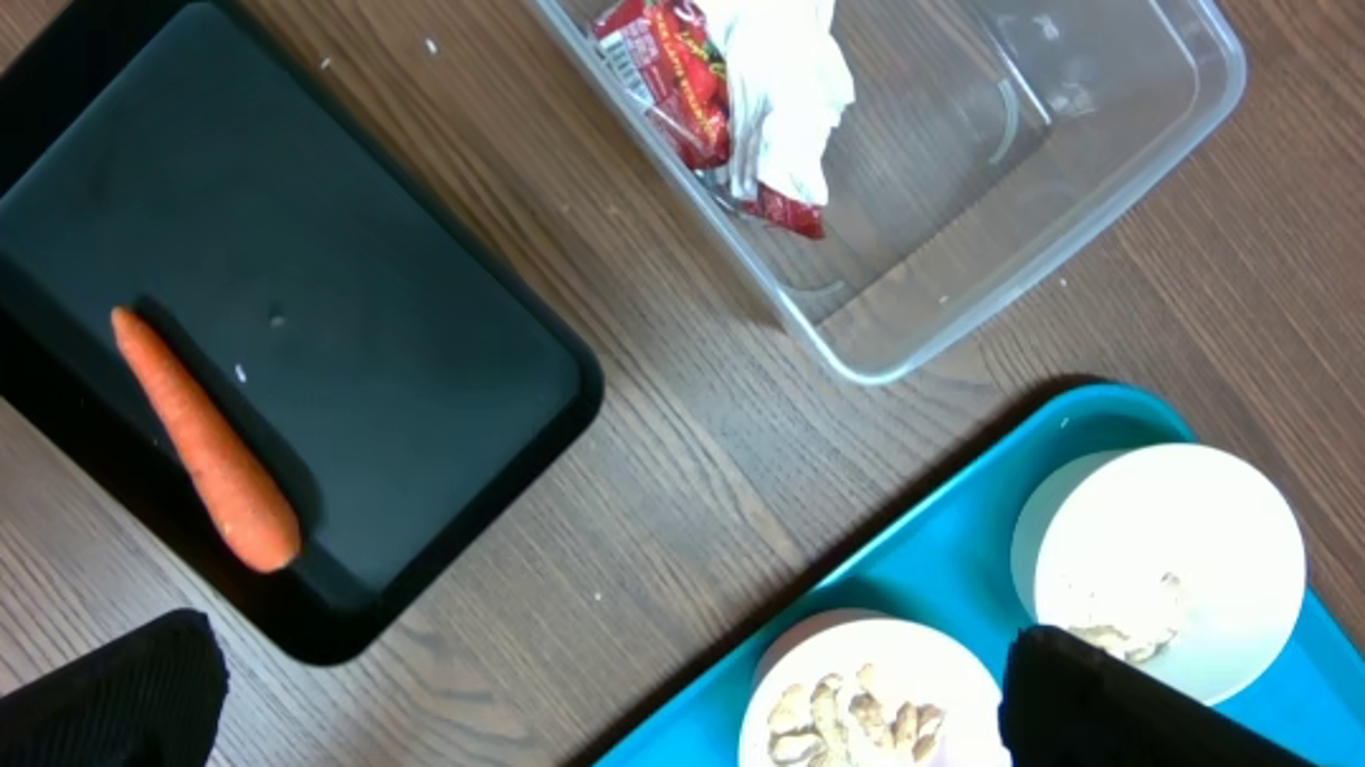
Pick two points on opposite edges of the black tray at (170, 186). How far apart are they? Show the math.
Physical size ≈ 19.7 cm
Edges: (81, 465), (386, 155)
Size in pixels = √((386 - 81)² + (465 - 155)²) = 435 px
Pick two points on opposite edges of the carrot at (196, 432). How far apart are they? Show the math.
Physical size ≈ 13.8 cm
Edges: (114, 309), (284, 564)
Size in pixels = √((284 - 114)² + (564 - 309)²) = 306 px
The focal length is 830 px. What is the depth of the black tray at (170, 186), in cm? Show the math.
Depth = focal length × physical size / size in pixels = 830 × 19.7 / 435 = 37.6 cm
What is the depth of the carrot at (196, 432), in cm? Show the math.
Depth = focal length × physical size / size in pixels = 830 × 13.8 / 306 = 37.4 cm
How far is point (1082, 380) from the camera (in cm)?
39.8
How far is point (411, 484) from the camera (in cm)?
38.8
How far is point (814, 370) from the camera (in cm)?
39.2
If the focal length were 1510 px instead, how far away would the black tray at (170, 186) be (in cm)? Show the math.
Depth = focal length × physical size / size in pixels = 1510 × 19.7 / 435 = 68.4 cm
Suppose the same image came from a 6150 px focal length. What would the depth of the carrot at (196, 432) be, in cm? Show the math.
Depth = focal length × physical size / size in pixels = 6150 × 13.8 / 306 = 277.4 cm
